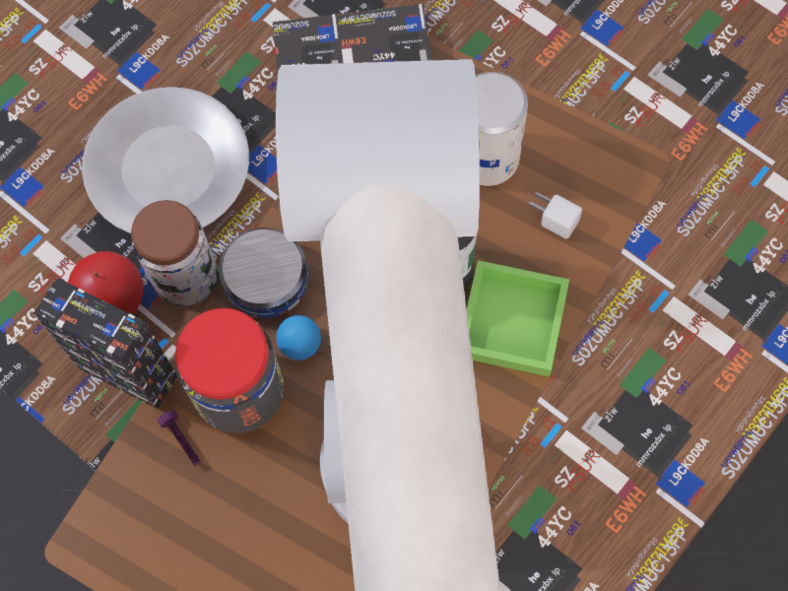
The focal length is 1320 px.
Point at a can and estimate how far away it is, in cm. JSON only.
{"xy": [499, 125], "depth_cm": 123.0}
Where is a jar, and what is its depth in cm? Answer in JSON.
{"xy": [174, 252], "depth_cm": 119.5}
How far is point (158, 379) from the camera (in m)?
1.229
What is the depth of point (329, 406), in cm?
110.7
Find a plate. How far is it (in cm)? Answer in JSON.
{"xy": [165, 156], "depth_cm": 135.8}
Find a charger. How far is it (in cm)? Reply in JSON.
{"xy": [558, 215], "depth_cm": 129.6}
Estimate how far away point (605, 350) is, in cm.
128.0
